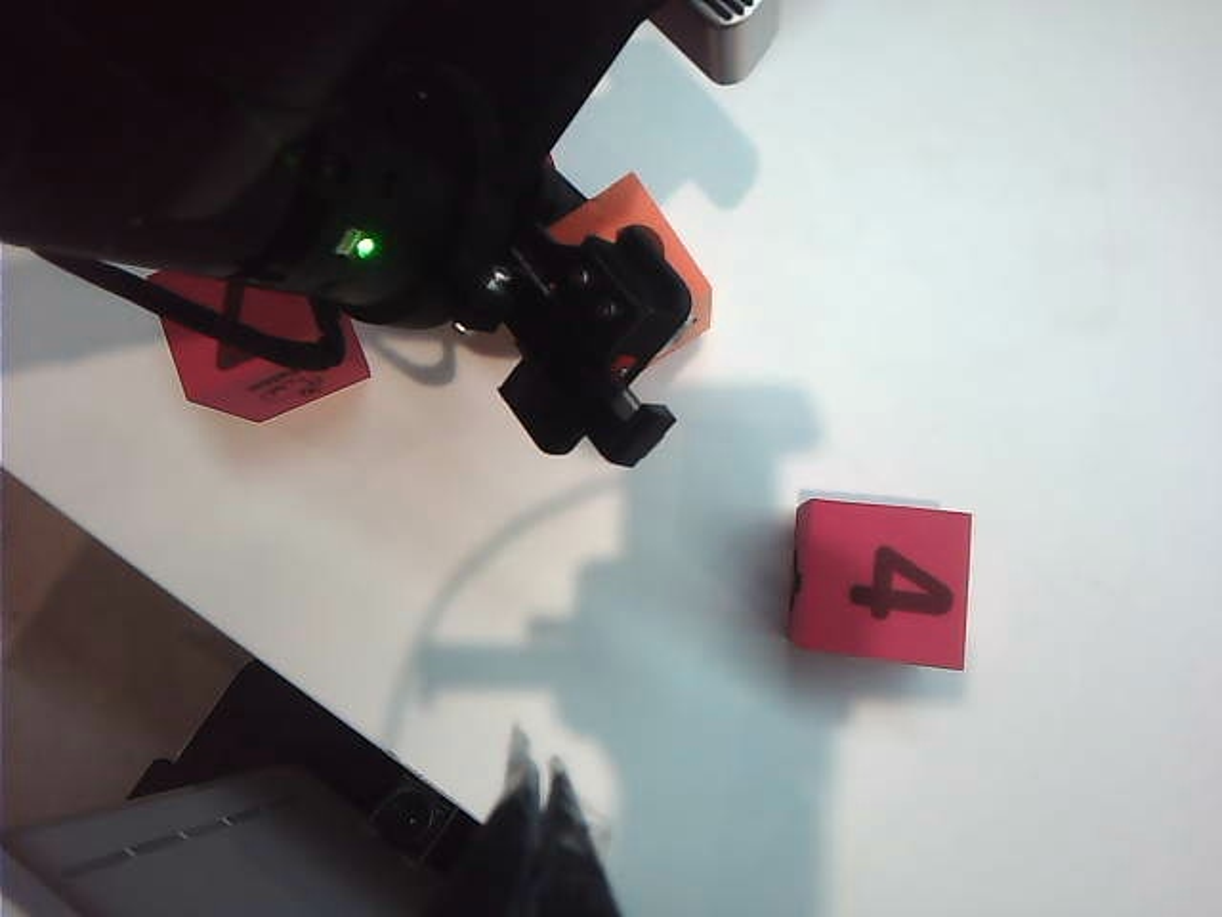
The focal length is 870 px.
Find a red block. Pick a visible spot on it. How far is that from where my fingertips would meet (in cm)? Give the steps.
Where the fingertips would meet: at (540, 793), depth ~ 9.6 cm
Red block: at (881, 572), depth ~ 27.8 cm
Ahead = object depth - fingertip depth = 27.8 - 9.6 = 18.2 cm
Right of the fingertips ~ 9.2 cm
Down from the fingertips ~ 0.0 cm
Total distance = sqrt(ahead**2 + right**2 + down**2) = sqrt(18.2**2 + 9.2**2 + 0.0**2) = 20.4 cm
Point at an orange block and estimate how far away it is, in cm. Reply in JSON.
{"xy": [625, 205], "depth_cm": 30.2}
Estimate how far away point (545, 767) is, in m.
0.329
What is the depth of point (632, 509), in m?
0.339
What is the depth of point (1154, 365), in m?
0.327
